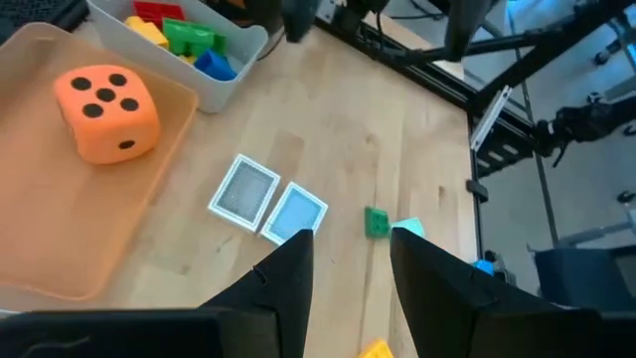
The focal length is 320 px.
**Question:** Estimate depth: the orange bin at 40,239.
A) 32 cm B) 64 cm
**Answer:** A) 32 cm

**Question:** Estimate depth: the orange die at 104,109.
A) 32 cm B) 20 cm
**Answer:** A) 32 cm

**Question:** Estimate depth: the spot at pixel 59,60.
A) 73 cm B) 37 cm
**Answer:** B) 37 cm

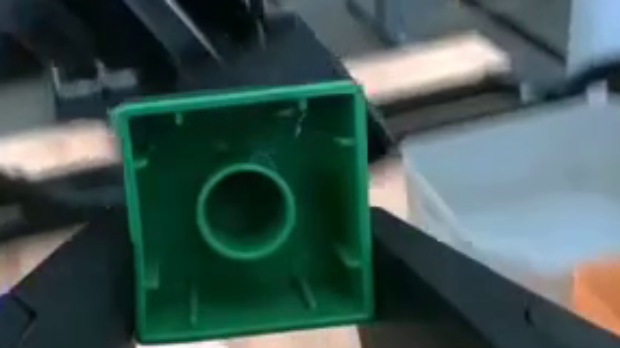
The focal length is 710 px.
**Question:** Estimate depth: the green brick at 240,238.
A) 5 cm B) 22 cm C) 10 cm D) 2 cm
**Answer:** C) 10 cm

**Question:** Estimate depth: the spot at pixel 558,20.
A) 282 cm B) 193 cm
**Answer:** A) 282 cm

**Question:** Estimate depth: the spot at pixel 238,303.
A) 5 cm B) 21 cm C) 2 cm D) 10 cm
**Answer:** D) 10 cm

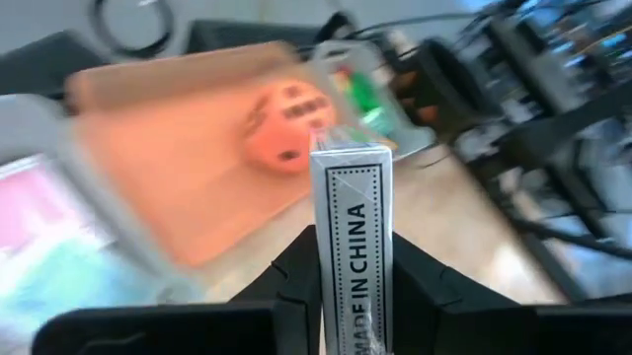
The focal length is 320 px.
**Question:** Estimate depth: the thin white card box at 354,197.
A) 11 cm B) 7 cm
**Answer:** B) 7 cm

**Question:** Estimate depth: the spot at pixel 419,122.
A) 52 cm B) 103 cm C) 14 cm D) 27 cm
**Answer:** A) 52 cm

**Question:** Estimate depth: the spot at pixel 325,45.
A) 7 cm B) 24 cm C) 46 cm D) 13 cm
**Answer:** C) 46 cm

